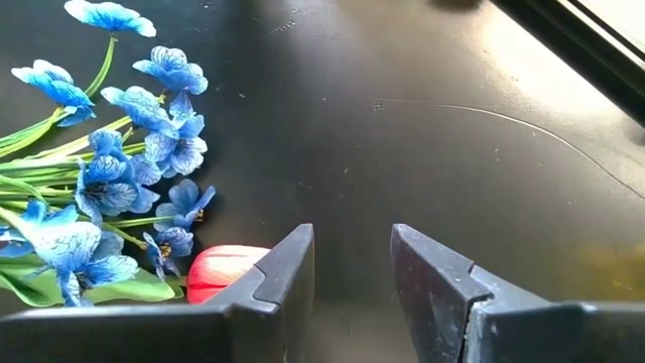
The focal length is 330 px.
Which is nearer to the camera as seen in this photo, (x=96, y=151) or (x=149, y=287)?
(x=149, y=287)

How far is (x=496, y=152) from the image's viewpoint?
0.218m

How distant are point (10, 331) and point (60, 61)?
21.6 centimetres

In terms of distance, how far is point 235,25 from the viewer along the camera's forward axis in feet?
0.701

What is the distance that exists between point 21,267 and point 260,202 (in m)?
0.112

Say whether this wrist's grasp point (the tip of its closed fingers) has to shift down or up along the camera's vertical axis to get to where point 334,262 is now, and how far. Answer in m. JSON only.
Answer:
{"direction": "down", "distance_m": 0.026}

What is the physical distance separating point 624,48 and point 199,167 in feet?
1.025

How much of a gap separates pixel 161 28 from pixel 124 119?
0.233 ft

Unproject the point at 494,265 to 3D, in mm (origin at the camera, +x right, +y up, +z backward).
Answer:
(100, -50, -197)

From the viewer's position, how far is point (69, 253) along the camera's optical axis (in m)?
0.103

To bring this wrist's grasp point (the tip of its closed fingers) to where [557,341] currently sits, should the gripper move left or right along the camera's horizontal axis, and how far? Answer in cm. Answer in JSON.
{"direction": "right", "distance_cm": 1.8}

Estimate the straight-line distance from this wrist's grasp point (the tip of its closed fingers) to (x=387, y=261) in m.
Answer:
0.087

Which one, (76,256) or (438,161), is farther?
(438,161)

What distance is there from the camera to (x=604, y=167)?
227 mm

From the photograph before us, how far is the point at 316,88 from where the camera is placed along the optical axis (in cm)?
21.1

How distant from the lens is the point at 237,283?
6.6 cm

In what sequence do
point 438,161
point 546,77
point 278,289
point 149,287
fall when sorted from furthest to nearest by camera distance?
point 546,77
point 438,161
point 149,287
point 278,289

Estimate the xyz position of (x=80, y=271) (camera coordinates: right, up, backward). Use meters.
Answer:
(-0.080, -0.029, -0.105)

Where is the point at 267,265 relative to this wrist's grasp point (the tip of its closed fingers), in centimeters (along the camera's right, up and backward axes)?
(-2.4, 0.0, 3.6)

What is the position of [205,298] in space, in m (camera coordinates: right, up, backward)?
(-0.053, -0.050, -0.142)

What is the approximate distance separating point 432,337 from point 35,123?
8.76 inches

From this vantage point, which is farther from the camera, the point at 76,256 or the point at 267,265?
the point at 76,256

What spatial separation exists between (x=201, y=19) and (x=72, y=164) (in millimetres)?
120

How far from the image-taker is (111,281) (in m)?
0.114

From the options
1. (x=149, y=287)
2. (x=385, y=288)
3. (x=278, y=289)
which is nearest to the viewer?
(x=278, y=289)

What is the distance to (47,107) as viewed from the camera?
182 millimetres

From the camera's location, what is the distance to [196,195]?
0.175 metres
